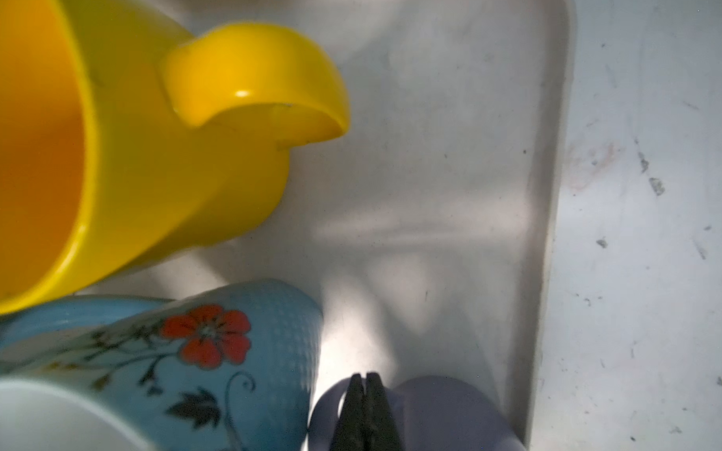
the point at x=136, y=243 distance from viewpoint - 6.4 cm.
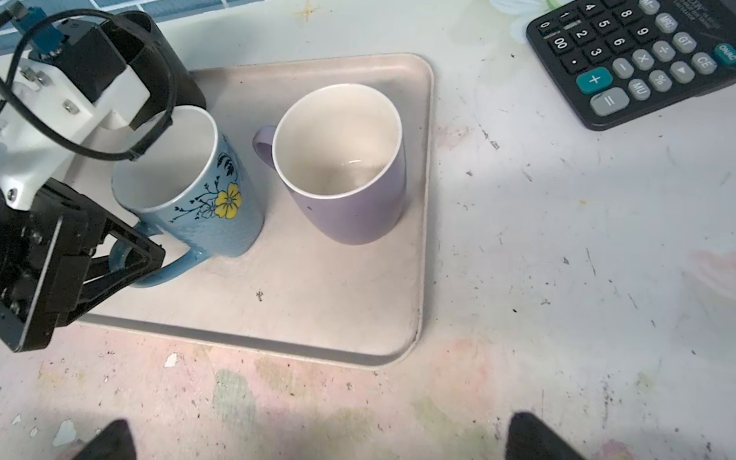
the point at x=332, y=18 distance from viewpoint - 43.7 cm.
